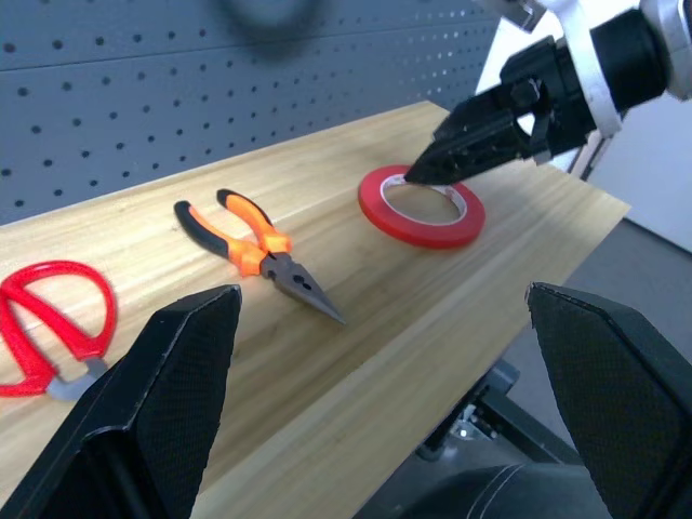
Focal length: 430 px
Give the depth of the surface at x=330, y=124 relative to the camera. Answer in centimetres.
Around 47 centimetres.
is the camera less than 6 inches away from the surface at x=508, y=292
No.
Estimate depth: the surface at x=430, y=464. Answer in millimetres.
Its depth is about 939 millimetres.
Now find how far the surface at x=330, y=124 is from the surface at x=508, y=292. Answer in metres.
About 0.27 metres, straight-line.
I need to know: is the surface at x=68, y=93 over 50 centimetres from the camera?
No.
